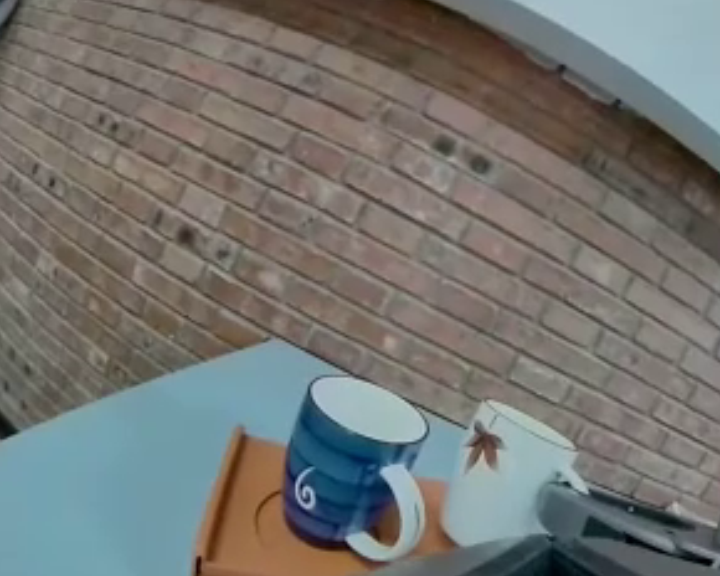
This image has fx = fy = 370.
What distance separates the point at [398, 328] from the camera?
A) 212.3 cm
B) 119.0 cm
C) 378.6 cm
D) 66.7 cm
D

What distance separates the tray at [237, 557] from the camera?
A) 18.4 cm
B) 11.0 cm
A

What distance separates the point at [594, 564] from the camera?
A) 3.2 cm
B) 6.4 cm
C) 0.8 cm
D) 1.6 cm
B

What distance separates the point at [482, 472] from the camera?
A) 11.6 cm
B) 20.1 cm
B

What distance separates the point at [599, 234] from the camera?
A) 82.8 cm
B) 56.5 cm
B

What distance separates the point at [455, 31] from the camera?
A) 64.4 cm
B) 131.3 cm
A

